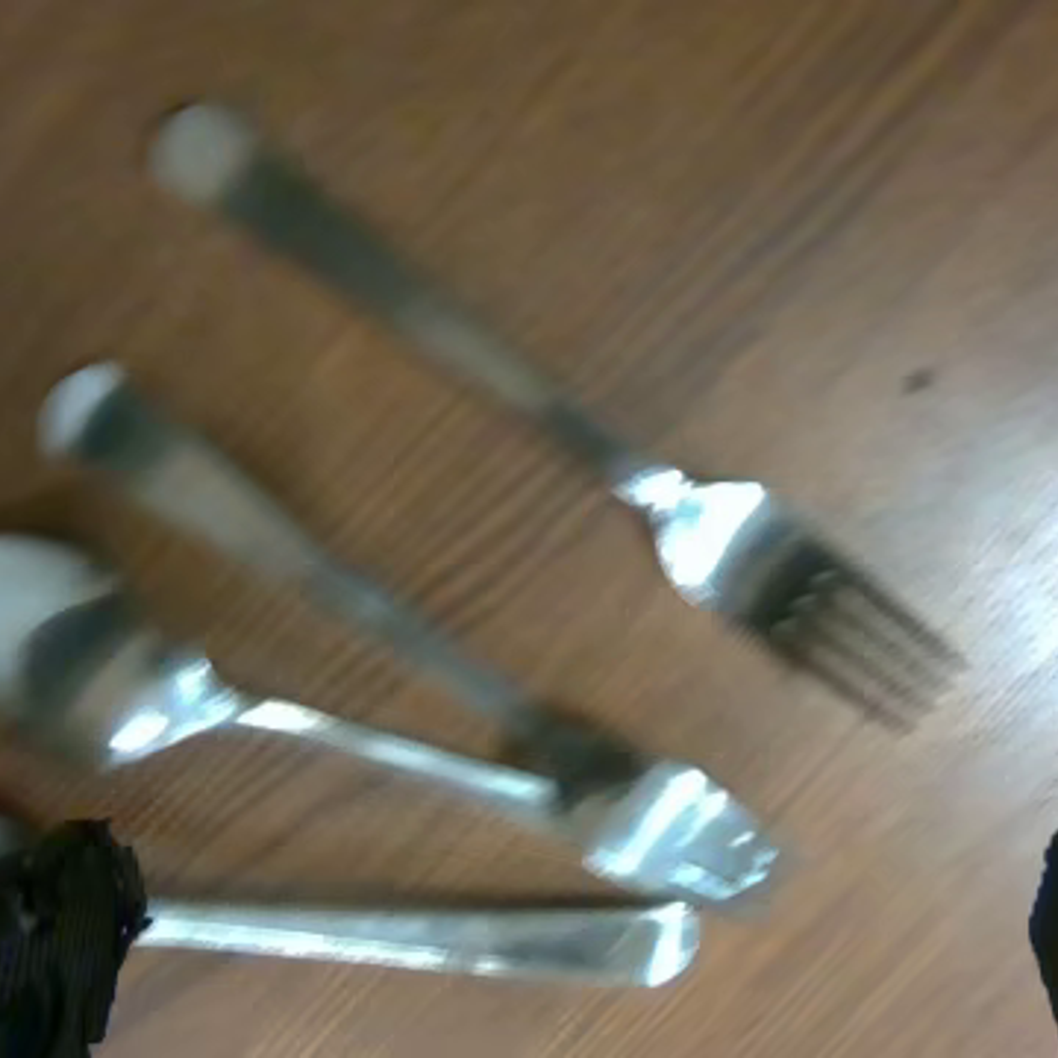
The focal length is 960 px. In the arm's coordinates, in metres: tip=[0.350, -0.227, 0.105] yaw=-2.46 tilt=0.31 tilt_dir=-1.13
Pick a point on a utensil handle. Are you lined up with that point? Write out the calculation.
Utensil handle: at (518, 792)
Where the gripper would land: (536, 617)
Gap right in the picture ≈ -0.004 m
Gap up in the picture ≈ -0.040 m
Picture right, in the arm's axes = (cos(yaw), sin(yaw)) = (cos(-2.46), sin(-2.46)) = (-0.777, -0.630)
Picture up, in the arm's axes = (-sin(yaw), cos(yaw)) = (0.630, -0.777)
Move = gap right · picture right + gap up · picture up = -0.004 · (-0.777, -0.630) + (-0.040) · (0.630, -0.777) = (-0.022, 0.034) m
Target = tip + move = (0.350, -0.227) + (-0.022, 0.034) = (0.328, -0.193) m
Length of the move = √((-0.022)² + 0.034²) = 0.040 m
Lined up (within 0.02 m)? 0.040 ≥ 0.02, so no
